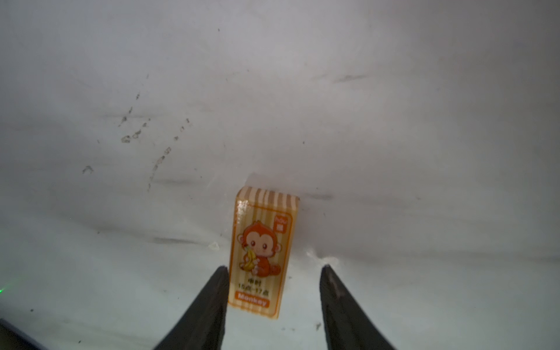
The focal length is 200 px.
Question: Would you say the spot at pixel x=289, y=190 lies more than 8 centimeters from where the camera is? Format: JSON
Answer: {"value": true}

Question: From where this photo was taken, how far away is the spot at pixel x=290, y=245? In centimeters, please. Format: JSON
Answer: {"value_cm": 9.1}

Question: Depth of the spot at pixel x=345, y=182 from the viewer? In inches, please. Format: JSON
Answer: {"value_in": 3.7}

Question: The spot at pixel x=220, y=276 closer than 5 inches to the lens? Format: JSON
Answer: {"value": true}

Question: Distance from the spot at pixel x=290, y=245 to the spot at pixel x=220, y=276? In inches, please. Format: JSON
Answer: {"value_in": 1.3}

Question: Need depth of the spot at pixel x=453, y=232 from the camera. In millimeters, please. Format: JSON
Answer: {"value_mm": 92}

